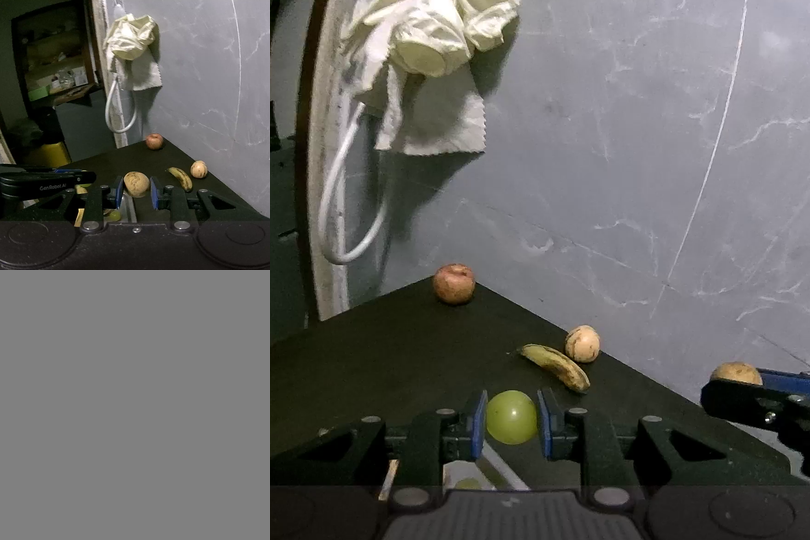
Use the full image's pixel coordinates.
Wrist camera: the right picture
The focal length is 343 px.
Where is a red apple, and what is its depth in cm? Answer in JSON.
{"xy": [454, 284], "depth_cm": 51.8}
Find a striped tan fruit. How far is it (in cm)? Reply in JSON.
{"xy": [582, 344], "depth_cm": 46.7}
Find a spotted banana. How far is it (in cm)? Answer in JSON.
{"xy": [557, 366], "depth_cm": 44.0}
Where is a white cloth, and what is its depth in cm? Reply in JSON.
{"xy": [434, 55], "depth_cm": 34.6}
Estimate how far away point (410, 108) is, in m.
0.455
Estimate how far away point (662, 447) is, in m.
0.081
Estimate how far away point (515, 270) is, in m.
0.570
